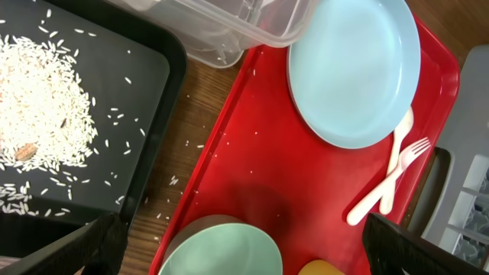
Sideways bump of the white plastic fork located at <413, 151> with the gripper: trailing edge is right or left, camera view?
left
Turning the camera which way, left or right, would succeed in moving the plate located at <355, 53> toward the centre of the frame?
right
